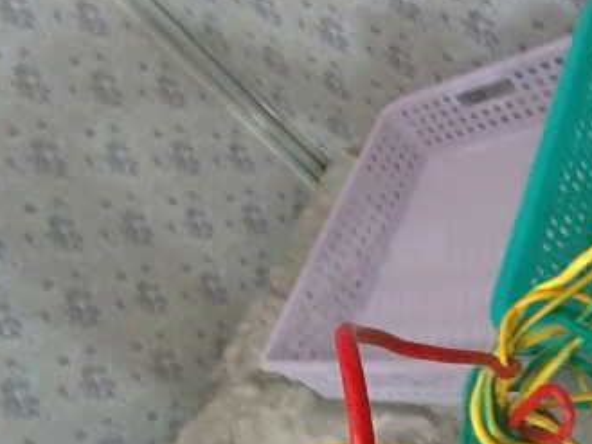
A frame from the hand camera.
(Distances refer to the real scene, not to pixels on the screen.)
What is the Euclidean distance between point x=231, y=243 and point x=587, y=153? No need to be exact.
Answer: 0.54m.
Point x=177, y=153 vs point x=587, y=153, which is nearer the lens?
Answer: Point x=587, y=153.
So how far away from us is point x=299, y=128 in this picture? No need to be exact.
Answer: 1.00m.
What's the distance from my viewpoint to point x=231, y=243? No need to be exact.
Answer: 0.95m.
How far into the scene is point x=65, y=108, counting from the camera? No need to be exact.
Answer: 0.84m.
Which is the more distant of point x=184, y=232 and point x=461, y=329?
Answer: Point x=184, y=232.
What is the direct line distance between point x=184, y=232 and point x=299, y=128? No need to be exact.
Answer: 0.23m.
